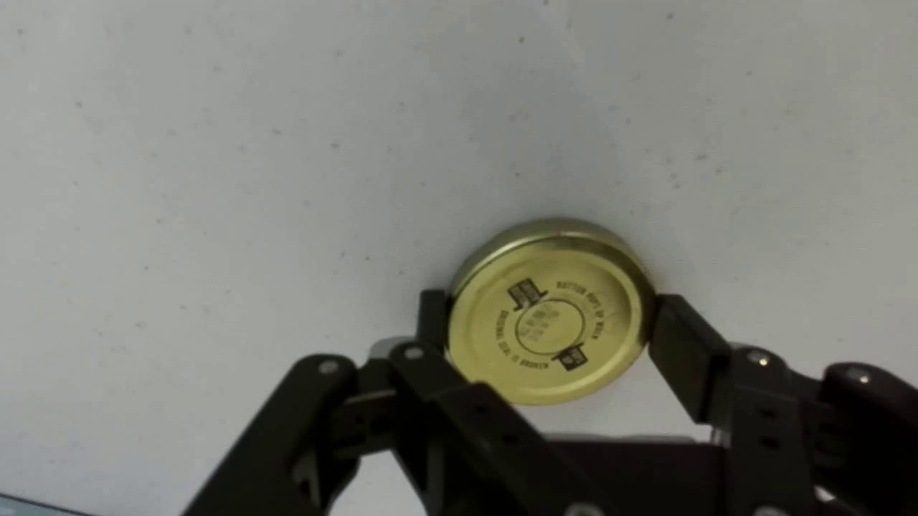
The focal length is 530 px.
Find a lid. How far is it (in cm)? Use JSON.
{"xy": [549, 326], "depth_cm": 16.1}
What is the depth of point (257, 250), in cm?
15.6
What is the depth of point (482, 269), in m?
0.151
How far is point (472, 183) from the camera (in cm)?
14.8
